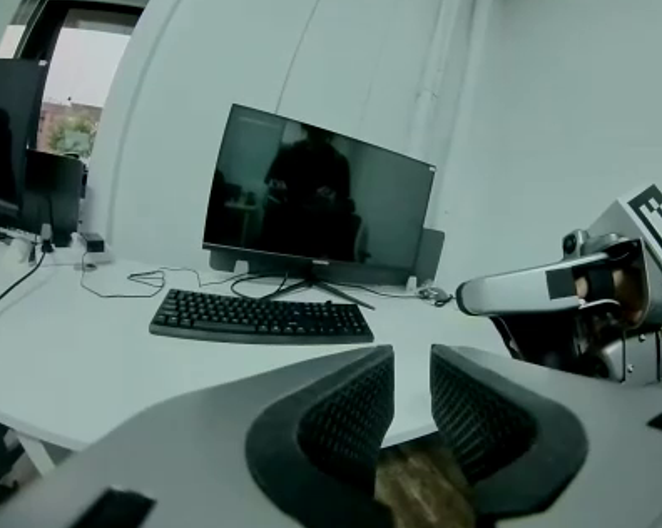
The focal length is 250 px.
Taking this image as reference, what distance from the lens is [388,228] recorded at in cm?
74.7

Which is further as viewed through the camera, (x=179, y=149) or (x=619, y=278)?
(x=179, y=149)

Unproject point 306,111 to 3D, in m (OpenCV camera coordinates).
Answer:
(-0.110, -0.526, 0.808)

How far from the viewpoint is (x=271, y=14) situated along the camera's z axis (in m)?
0.668

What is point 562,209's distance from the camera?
62.9cm

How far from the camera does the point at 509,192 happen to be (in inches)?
32.16

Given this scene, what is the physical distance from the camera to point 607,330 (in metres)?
0.116

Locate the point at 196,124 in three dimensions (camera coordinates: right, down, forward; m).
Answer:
(-0.456, -0.420, 0.739)

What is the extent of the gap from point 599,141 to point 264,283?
1.232 m

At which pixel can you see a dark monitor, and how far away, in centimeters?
(320, 194), 67.8 centimeters

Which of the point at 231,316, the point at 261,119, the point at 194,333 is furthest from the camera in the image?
the point at 261,119

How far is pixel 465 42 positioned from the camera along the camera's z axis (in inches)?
32.25

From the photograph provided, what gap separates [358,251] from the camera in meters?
0.745

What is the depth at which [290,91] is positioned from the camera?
775mm

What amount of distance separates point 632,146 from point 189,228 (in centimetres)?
149.8

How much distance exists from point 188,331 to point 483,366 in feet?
1.662

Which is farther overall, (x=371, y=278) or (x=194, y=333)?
(x=371, y=278)

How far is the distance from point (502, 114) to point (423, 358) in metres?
1.076
